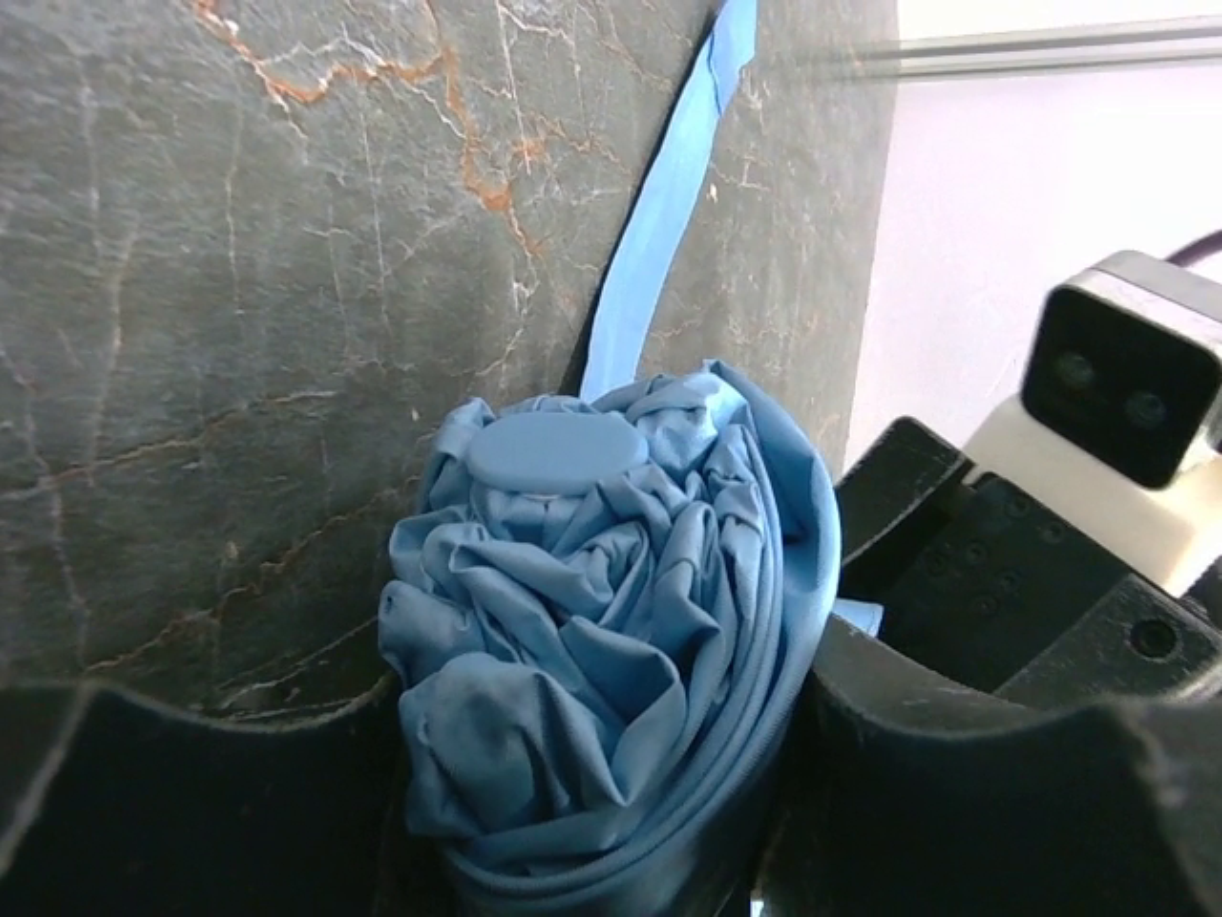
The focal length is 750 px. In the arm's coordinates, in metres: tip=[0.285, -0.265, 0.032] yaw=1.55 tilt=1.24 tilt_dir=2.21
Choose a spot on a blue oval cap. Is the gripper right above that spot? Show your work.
Blue oval cap: pixel (548, 453)
Where the gripper would land: (500, 541)
Error right in the picture ≈ -0.046 m (as if seen from straight overhead; perspective puts the point's pixel right of the landing spot)
Error up in the picture ≈ 0.033 m
Picture right, in the arm's axes = (cos(yaw), sin(yaw)) = (cos(1.55), sin(1.55)) = (0.021, 1.000)
Picture up, in the arm's axes = (-sin(yaw), cos(yaw)) = (-1.000, 0.021)
Move = error right × picture right + error up × picture up = -0.046 × (0.021, 1.000) + 0.033 × (-1.000, 0.021) = (-0.034, -0.045) m
Goal = tip + move = (0.285, -0.265) + (-0.034, -0.045) = (0.251, -0.310) m
Distance to move = √((-0.034)² + (-0.045)²) = 0.056 m
Lined up (within 0.02 m)? 0.056 ≥ 0.02, so no
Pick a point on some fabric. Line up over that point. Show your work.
Fabric: pixel (600, 650)
Where the gripper would land: (500, 541)
Error right in the picture ≈ -0.060 m (as if seen from straight overhead; perspective puts the point's pixel right of the landing spot)
Error up in the picture ≈ 0.016 m (as if seen from straight overhead; perspective puts the point's pixel below the landing spot)
Picture right, in the arm's axes = (cos(yaw), sin(yaw)) = (cos(1.55), sin(1.55)) = (0.021, 1.000)
Picture up, in the arm's axes = (-sin(yaw), cos(yaw)) = (-1.000, 0.021)
Move = error right × picture right + error up × picture up = -0.060 × (0.021, 1.000) + 0.016 × (-1.000, 0.021) = (-0.017, -0.060) m
Goal = tip + move = (0.285, -0.265) + (-0.017, -0.060) = (0.268, -0.325) m
Distance to move = √((-0.017)² + (-0.060)²) = 0.062 m
Lined up to begin with (within 0.02 m)? 0.062 ≥ 0.02, so no
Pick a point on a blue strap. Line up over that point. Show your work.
Blue strap: pixel (673, 186)
Where the gripper would land: (500, 541)
Error right in the picture ≈ 0.087 m
Error up in the picture ≈ 0.079 m
Picture right, in the arm's axes = (cos(yaw), sin(yaw)) = (cos(1.55), sin(1.55)) = (0.021, 1.000)
Picture up, in the arm's axes = (-sin(yaw), cos(yaw)) = (-1.000, 0.021)
Move = error right × picture right + error up × picture up = 0.087 × (0.021, 1.000) + 0.079 × (-1.000, 0.021) = (-0.077, 0.089) m
Goal = tip + move = (0.285, -0.265) + (-0.077, 0.089) = (0.208, -0.176) m
Distance to move = √((-0.077)² + 0.089²) = 0.118 m
Lined up to begin with (within 0.02 m)? 0.118 ≥ 0.02, so no
